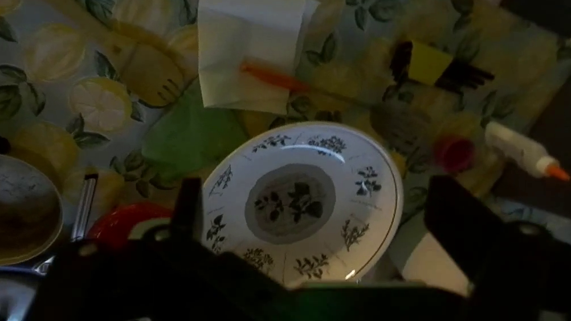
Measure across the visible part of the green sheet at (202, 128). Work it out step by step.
True span ~ 11.2 cm
Edge pixels: (168, 165), (222, 109)
Apparent span = sqrt((222 - 168)**2 + (165 - 109)**2) = 78 px
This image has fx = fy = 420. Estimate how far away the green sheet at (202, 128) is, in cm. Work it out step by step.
Depth = focal length * true span / apparent span = 420 * 11.2 / 78 = 60.3 cm
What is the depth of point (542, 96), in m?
0.693
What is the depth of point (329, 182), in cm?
66.4
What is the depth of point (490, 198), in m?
0.774
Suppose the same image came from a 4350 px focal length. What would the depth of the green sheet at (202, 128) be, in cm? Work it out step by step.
Depth = focal length * true span / apparent span = 4350 * 11.2 / 78 = 624.6 cm
